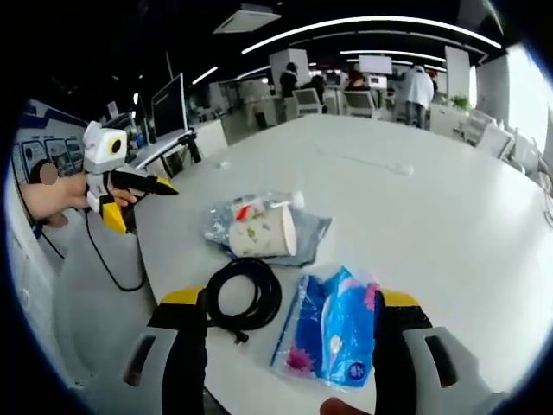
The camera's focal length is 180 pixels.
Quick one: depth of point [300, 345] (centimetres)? I'd estimate 16.0 centimetres.
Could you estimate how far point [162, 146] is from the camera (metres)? Looks like 0.516 metres.
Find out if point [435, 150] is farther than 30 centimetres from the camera Yes
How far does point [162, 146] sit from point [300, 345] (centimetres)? I get 69.5 centimetres.
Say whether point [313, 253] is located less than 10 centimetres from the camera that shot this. No
